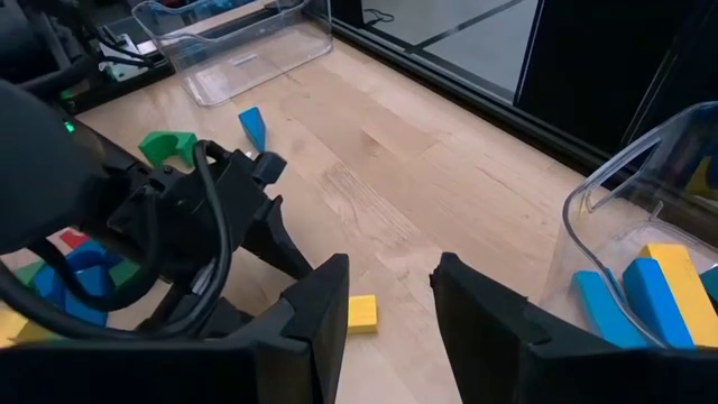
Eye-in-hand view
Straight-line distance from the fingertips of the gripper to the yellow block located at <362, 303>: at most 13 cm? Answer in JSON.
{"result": false}
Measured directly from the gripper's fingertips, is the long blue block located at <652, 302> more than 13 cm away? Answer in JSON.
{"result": true}
